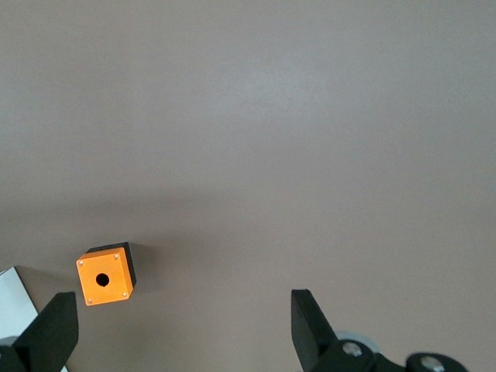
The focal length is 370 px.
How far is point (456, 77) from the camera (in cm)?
60.4
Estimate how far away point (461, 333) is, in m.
0.645
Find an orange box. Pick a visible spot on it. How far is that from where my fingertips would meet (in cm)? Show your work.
Where the fingertips would meet: at (184, 296), depth ~ 16.4 cm
Orange box: at (106, 272), depth ~ 58.2 cm
Forward = object depth - fingertip depth = 58.2 - 16.4 = 41.8 cm
Right of the fingertips ~ -15.2 cm
Down from the fingertips ~ 11.5 cm
Total distance = sqrt(forward**2 + right**2 + down**2) = sqrt(41.8**2 + (-15.2)**2 + 11.5**2) = 45.9 cm
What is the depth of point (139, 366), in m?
0.663
